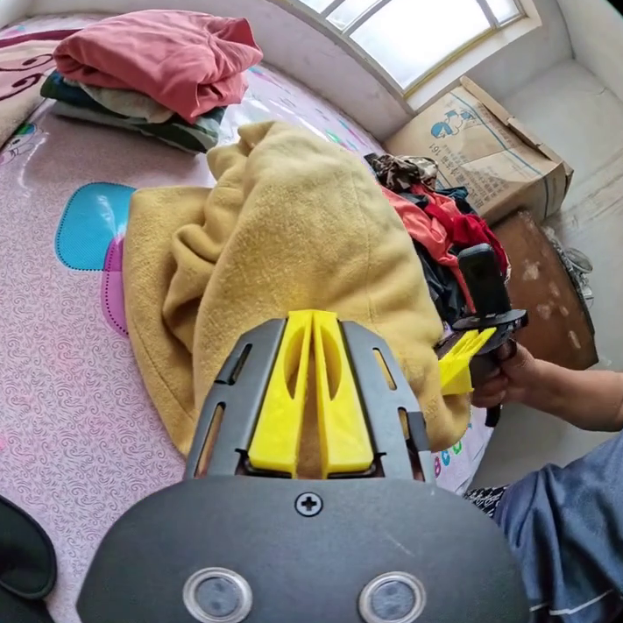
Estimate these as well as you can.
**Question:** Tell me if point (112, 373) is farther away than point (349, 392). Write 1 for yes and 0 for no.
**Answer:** 1

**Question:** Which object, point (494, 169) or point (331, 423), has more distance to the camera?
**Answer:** point (494, 169)

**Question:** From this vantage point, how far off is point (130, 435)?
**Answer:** 14.1 centimeters

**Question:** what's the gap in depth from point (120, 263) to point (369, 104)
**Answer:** 132.4 centimeters

